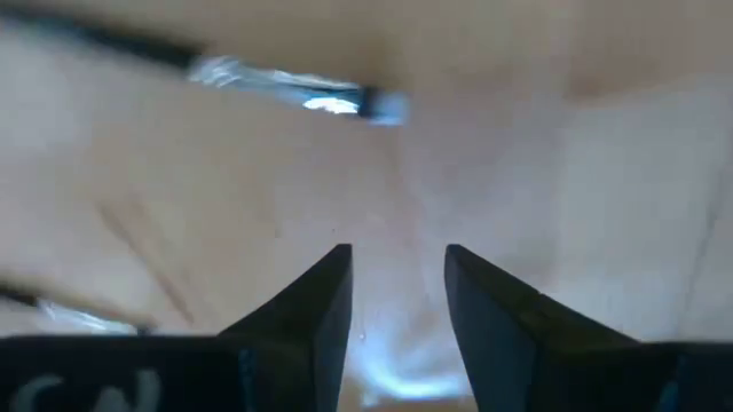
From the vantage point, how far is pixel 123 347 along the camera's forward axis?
0.035m

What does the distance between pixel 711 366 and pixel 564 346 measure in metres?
0.023

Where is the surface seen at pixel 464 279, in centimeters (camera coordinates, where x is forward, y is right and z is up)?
(8.9, 2.3, -1.7)

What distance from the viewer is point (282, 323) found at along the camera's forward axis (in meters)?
0.063

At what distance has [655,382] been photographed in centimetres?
3.9

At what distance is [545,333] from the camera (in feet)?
0.200

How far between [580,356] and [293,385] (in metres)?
0.039

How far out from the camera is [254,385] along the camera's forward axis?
3.6 centimetres

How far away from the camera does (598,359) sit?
4.7 cm

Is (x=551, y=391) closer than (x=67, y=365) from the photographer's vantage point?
No

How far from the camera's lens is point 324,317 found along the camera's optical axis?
0.216 feet

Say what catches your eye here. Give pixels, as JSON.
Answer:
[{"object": "blurred brush", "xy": [286, 84]}]

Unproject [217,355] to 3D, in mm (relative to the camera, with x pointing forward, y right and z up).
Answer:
(35, -14, -14)

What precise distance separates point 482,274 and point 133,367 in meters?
0.070

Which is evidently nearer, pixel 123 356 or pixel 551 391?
pixel 123 356

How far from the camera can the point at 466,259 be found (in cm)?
9.5
